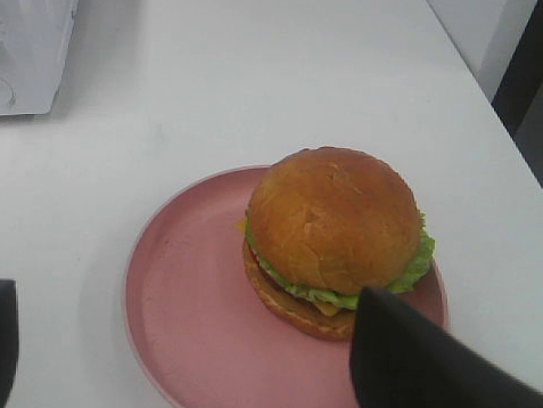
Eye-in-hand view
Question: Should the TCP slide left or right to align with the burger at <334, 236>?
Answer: right

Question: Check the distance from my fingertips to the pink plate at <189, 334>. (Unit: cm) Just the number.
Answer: 25.0

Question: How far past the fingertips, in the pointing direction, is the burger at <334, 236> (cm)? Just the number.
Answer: 17.3

